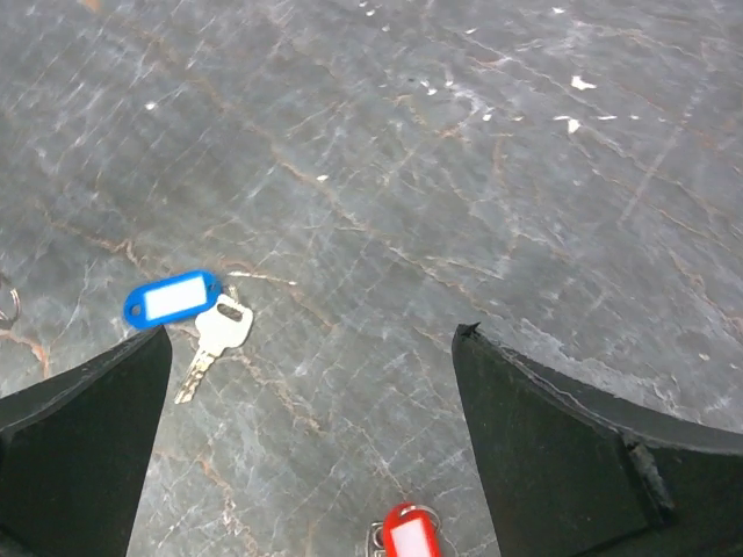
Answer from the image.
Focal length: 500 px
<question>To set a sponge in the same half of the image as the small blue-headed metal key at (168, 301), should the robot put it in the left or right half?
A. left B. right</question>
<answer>A</answer>
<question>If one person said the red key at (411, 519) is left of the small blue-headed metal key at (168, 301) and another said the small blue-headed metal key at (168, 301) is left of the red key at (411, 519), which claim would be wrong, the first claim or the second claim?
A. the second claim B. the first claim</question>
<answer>B</answer>
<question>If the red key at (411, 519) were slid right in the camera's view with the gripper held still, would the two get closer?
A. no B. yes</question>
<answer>A</answer>
